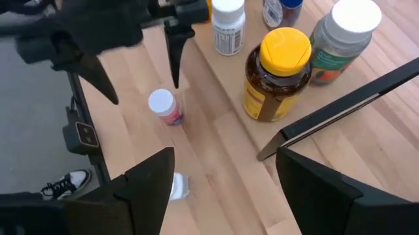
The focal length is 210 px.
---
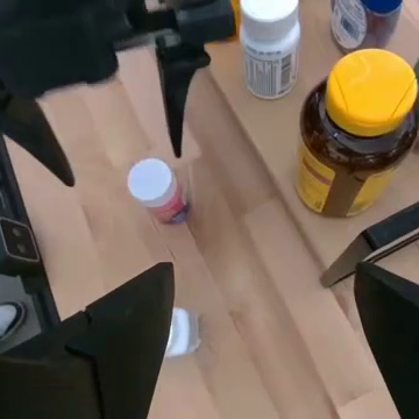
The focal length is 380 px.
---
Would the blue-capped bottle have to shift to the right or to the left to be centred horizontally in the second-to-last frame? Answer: left
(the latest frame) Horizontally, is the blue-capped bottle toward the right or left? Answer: right
